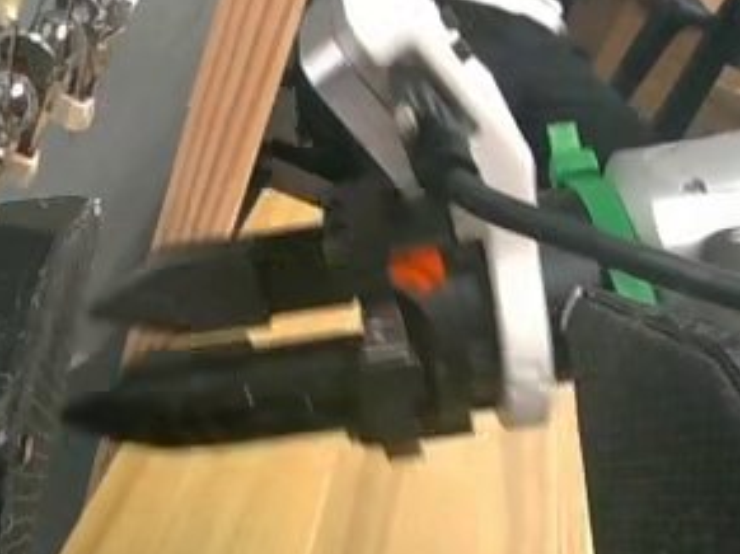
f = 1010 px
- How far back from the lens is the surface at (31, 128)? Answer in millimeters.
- Close to 194 millimeters.
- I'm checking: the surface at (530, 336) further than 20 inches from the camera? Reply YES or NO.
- NO
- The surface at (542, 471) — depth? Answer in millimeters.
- 536 millimeters.
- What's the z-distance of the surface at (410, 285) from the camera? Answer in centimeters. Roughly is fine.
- 23 centimeters, roughly.
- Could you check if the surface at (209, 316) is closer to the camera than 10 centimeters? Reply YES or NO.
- NO
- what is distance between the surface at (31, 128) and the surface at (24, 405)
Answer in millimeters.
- Somewhere around 140 millimeters.
